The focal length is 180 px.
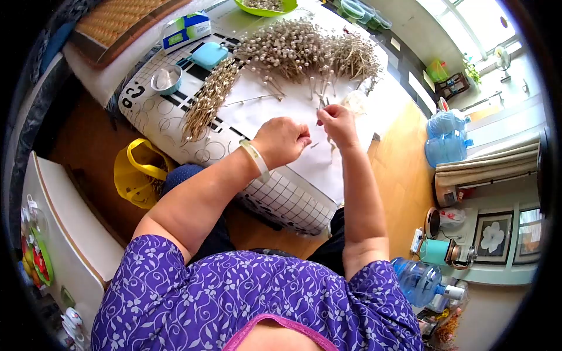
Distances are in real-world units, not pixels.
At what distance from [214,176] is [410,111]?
5.308 feet

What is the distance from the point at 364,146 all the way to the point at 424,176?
76.6 cm

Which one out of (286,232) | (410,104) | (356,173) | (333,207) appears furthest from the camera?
(410,104)

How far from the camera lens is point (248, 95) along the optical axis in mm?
400

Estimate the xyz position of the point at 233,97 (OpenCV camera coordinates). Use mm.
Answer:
(-105, -179, 392)

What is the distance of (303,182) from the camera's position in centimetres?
40.4

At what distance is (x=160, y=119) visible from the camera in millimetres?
343

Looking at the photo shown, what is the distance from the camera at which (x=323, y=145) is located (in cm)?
43.0

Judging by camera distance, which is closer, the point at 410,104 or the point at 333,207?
the point at 333,207

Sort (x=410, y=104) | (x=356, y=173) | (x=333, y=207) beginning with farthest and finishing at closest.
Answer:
1. (x=410, y=104)
2. (x=333, y=207)
3. (x=356, y=173)

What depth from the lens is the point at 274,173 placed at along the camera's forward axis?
1.271ft

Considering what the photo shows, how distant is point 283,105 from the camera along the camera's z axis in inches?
16.46

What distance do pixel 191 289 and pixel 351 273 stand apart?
0.851 feet

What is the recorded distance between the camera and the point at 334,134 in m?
0.327

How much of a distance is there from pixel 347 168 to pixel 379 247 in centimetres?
16.6

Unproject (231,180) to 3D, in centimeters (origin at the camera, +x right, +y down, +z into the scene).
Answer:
(-6.6, 1.1, 25.2)

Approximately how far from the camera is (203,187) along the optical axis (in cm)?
23.0

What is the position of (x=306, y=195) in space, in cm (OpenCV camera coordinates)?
(6.4, 5.0, 40.2)

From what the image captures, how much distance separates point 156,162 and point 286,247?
2.257 ft

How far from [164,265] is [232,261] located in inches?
3.93

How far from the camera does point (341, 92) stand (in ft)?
1.543

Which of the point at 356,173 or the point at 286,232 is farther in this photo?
the point at 286,232
